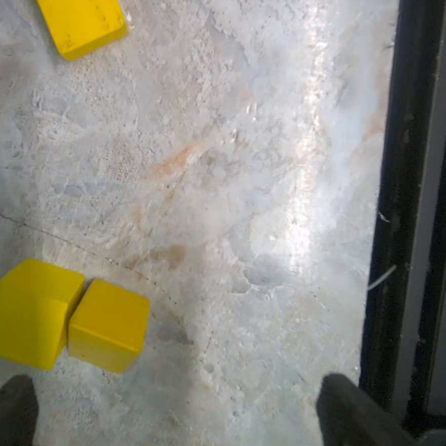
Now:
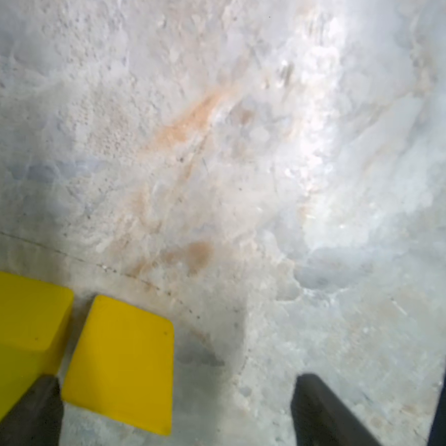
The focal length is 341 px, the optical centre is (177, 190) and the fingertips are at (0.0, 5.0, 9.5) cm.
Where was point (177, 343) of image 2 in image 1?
[158, 322]
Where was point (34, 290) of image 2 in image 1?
[60, 271]
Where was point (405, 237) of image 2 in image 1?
[319, 249]
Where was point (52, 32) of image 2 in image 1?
[91, 102]
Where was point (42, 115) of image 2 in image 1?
[79, 152]
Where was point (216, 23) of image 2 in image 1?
[192, 103]
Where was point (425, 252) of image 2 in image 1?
[334, 260]
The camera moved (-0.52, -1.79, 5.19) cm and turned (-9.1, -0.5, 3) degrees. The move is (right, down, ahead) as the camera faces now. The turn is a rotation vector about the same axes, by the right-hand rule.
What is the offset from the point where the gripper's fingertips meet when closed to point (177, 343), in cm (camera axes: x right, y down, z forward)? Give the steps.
Match in image 1: (158, 322)
Lens distortion: small
With the camera's turn undone = (158, 322) rotated by (9.1, 0.5, -3) degrees = (167, 264)
Disparity in y = 264 - 343 = -79 px
Pixels from centre = 264 - 190 = 74 px
Depth = (focal length * move down - pixels from centre * move ahead) / disparity = (341 * (-1.79) - 74 * 5.19) / (-79) = (-610.39 - 384.06) / (-79) = -994.45 / (-79) = 12.6 cm
Right of the camera: about 0.0 cm
Down from the camera: about 5.3 cm
From the fingertips = (right, down, depth) - fingertips = (0.0, 5.3, 12.6) - (0.0, 5.0, 9.5) = (0.0, 0.3, 3.1) cm
Would closing now pinch that exact spot? no
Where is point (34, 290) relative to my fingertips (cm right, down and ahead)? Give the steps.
Match in image 1: (60, 271)
Lens distortion: small
With the camera's turn undone = (60, 271) rotated by (9.1, 0.5, -3) degrees = (69, 221)
Disparity in y = 221 - 290 = -69 px
Pixels from centre = 221 - 190 = 31 px
Depth = (focal length * move down - pixels from centre * move ahead) / disparity = (341 * (-1.79) - 31 * 5.19) / (-69) = (-610.39 - 160.89) / (-69) = -771.28 / (-69) = 11.2 cm
Right of the camera: about -4.7 cm
Down from the camera: about 3.1 cm
From the fingertips = (right, down, depth) - fingertips = (-4.7, 3.1, 11.2) - (0.0, 5.0, 9.5) = (-4.7, -1.9, 1.7) cm
Would closing now pinch that exact spot? no
